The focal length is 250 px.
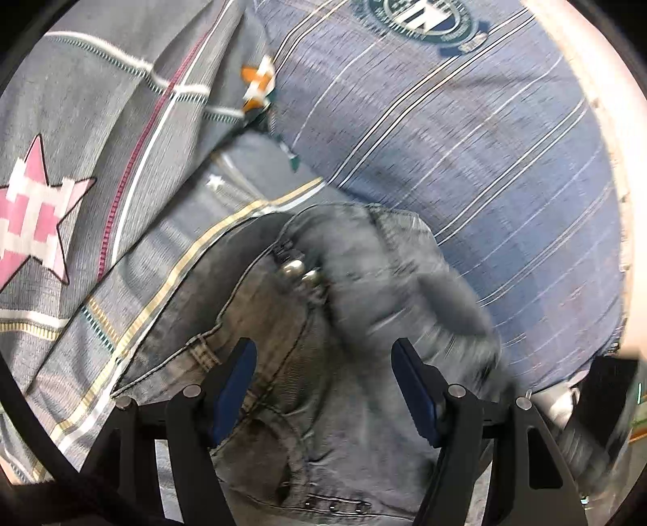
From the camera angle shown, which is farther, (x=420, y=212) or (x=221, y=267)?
(x=420, y=212)

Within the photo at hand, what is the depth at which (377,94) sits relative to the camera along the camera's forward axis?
0.774ft

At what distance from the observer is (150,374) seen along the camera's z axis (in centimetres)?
13.9

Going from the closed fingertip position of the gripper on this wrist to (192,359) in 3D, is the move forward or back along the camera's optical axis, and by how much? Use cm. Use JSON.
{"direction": "forward", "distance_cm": 2.6}

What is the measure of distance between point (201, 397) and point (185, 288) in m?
0.132

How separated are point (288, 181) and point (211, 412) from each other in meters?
0.266

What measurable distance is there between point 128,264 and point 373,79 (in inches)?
12.65

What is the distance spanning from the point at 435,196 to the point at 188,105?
1.013 ft

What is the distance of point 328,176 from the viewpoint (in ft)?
1.072

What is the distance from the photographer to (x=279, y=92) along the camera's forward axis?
25.6 cm

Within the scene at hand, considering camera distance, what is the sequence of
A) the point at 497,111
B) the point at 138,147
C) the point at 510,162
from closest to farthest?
1. the point at 138,147
2. the point at 497,111
3. the point at 510,162

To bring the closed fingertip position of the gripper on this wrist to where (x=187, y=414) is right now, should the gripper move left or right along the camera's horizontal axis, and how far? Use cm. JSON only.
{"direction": "left", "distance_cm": 4.1}

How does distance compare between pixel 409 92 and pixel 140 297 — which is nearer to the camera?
pixel 140 297

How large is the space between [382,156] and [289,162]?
0.395 feet

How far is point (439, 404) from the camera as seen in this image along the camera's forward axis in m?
0.067

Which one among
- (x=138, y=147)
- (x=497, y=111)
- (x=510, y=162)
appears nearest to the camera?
(x=138, y=147)

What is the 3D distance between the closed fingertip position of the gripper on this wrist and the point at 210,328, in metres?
0.092

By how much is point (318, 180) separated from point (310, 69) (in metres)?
0.155

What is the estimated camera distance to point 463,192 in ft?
0.936

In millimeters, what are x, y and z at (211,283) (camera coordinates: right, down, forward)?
(-88, 5, 185)

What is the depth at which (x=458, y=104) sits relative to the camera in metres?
0.218

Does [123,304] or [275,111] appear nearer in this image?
[123,304]

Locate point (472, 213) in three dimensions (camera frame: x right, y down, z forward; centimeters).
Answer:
(21.3, -9.2, 29.8)

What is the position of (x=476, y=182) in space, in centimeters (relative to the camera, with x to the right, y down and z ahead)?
(20.9, -12.9, 27.2)

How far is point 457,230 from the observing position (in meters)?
0.320

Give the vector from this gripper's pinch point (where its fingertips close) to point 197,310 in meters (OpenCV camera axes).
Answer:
(-0.095, -0.010, 0.041)

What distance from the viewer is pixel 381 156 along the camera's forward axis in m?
0.286
